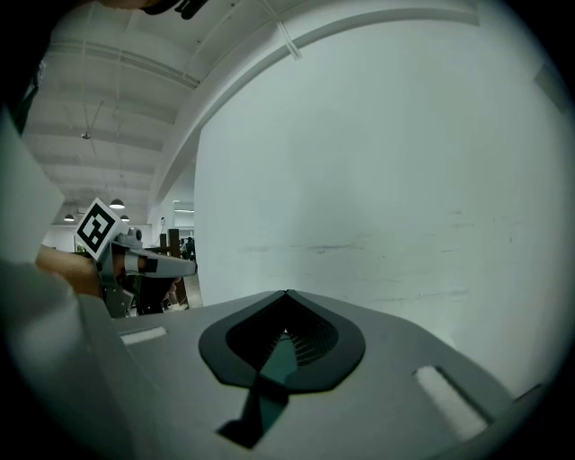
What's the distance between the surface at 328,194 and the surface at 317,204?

4.3 centimeters

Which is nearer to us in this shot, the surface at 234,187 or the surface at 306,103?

the surface at 306,103

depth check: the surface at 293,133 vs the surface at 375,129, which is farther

the surface at 293,133

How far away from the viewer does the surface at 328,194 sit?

38.1 centimeters

